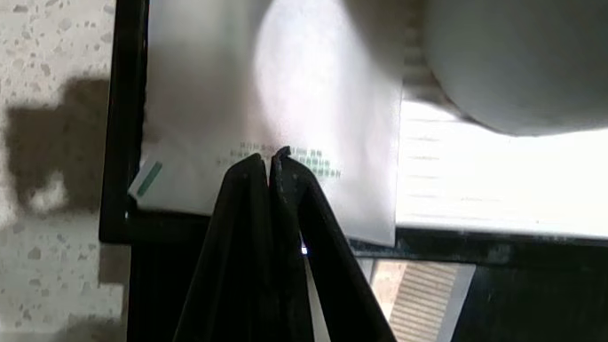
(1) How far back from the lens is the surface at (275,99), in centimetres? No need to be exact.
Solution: Looks like 16 centimetres.
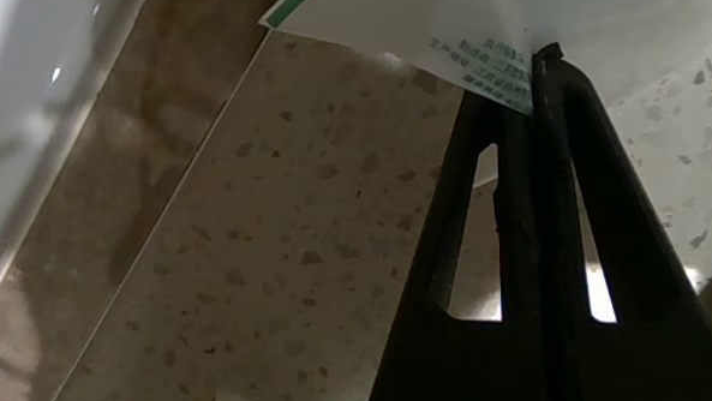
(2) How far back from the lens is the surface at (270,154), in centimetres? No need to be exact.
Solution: Looks like 16 centimetres.
